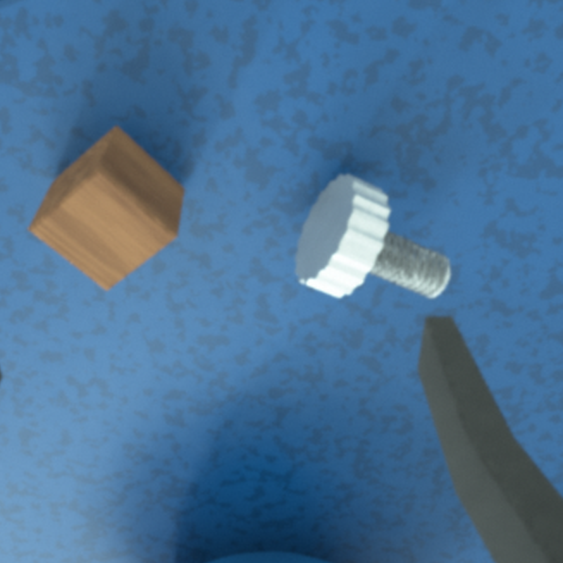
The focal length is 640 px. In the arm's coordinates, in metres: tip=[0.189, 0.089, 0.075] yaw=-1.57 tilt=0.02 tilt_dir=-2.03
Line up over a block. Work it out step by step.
Block: at (111, 210)
Going straight down, the gripper lands at: (221, 136)
Offset right in the picture ≈ -0.032 m
Offset up in the picture ≈ -0.009 m
Picture right, in the arm's axes = (cos(yaw), sin(yaw)) = (cos(-1.57), sin(-1.57)) = (0.001, -1.000)
Picture up, in the arm's axes = (-sin(yaw), cos(yaw)) = (1.000, 0.001)
Move = offset right × picture right + offset up × picture up = -0.032 × (0.001, -1.000) + (-0.009) × (1.000, 0.001) = (-0.009, 0.032) m
New position = tip + move = (0.189, 0.089) + (-0.009, 0.032) = (0.180, 0.121) m
Length of the move = √((-0.009)² + 0.032²) = 0.033 m
Lined up before the move (within 0.02 m)? 0.033 ≥ 0.02, so no
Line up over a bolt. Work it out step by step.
Bolt: at (355, 241)
Going straight down, the gripper lands at: (221, 136)
Offset right in the picture ≈ 0.040 m
Offset up in the picture ≈ -0.019 m
Picture right, in the arm's axes = (cos(yaw), sin(yaw)) = (cos(-1.57), sin(-1.57)) = (0.001, -1.000)
Picture up, in the arm's axes = (-sin(yaw), cos(yaw)) = (1.000, 0.001)
Move = offset right × picture right + offset up × picture up = 0.040 × (0.001, -1.000) + (-0.019) × (1.000, 0.001) = (-0.019, -0.040) m
New position = tip + move = (0.189, 0.089) + (-0.019, -0.040) = (0.170, 0.049) m
Length of the move = √((-0.019)² + (-0.040)²) = 0.044 m
Lined up before the move (within 0.02 m)? 0.044 ≥ 0.02, so no
